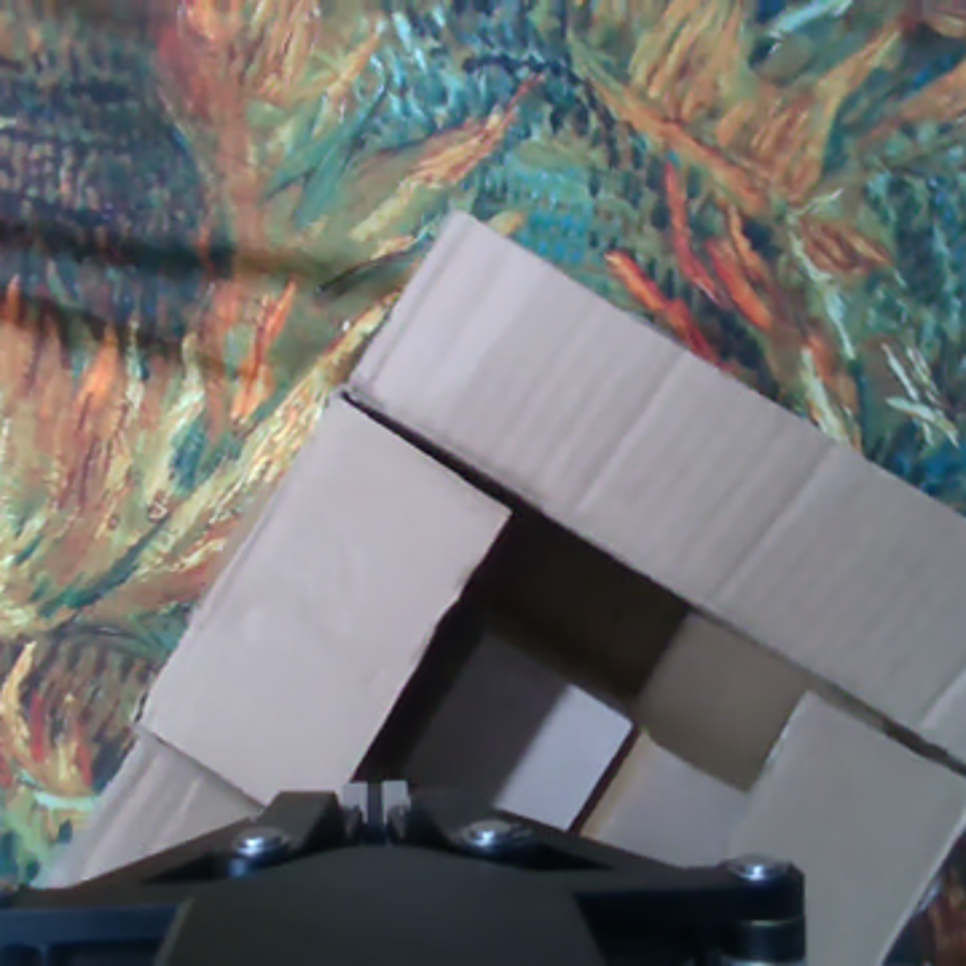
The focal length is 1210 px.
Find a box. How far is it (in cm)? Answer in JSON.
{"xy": [554, 495], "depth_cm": 31.9}
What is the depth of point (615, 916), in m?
0.12
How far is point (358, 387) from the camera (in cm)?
31.9
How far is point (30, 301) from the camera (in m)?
0.44
